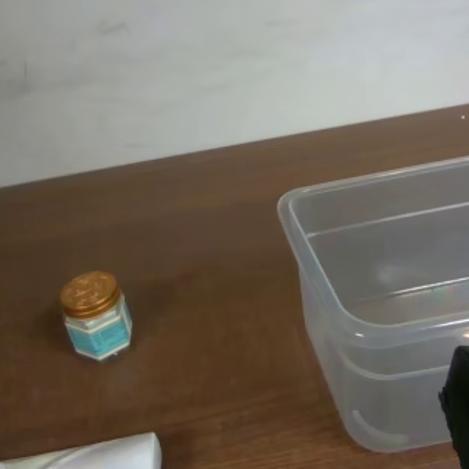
For a 0.7 inches opening, is the jar narrow enough?

No.

Guess the length of the jar. (Unit: inches) Digits only.

2.3

What distance is the jar from the camera at (inches)? Digits only.

12.4

